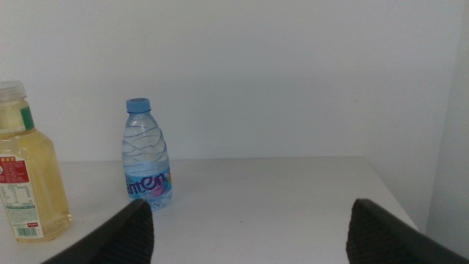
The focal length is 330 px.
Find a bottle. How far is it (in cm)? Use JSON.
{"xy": [145, 158], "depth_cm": 46.7}
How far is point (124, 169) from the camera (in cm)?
47.6
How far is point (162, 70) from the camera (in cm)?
61.1
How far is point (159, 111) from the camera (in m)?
0.64
